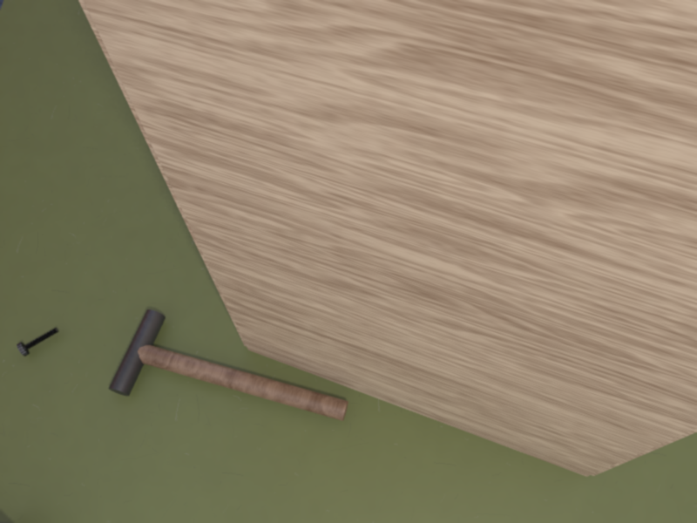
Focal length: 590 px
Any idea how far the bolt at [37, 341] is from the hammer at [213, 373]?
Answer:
24.5 cm.
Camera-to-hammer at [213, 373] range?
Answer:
73.1 cm.
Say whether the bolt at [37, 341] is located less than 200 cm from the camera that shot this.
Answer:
Yes.
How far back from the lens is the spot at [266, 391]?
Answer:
72.1 cm.
